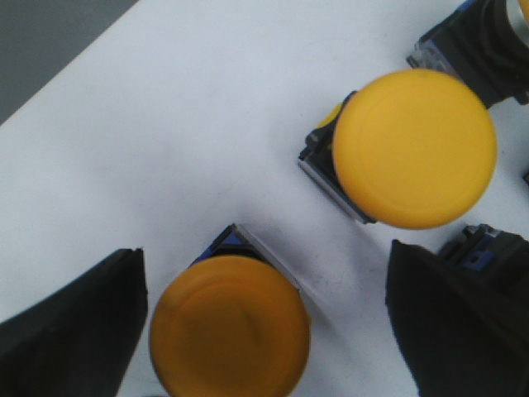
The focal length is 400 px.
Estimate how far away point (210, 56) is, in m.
0.171
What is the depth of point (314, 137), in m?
0.130
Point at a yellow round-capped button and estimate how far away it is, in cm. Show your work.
Location: (414, 144)
Edges: (332, 148), (495, 148)
Size in the image = 495 - 332 = 163 px
True size: about 3.8 cm
Distance from the camera = focal length * true size / size in the image = 400 * 3.8 / 163 = 9.3 cm
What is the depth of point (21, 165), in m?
0.169
